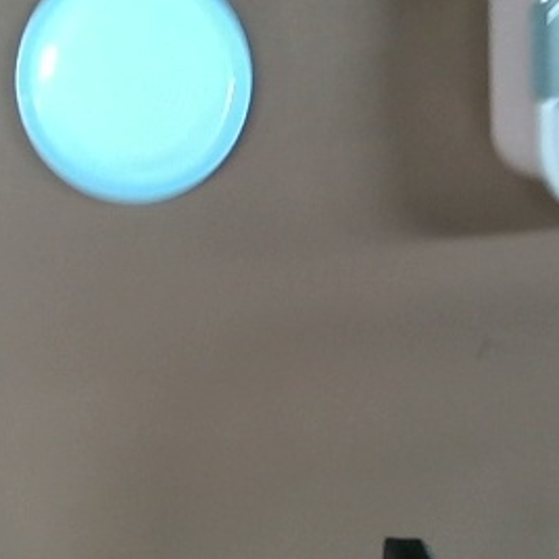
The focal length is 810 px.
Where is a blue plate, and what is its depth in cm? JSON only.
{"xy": [134, 65], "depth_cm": 65.1}
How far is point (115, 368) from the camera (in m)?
0.704
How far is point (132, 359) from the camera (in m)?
0.704
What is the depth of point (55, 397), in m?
0.705
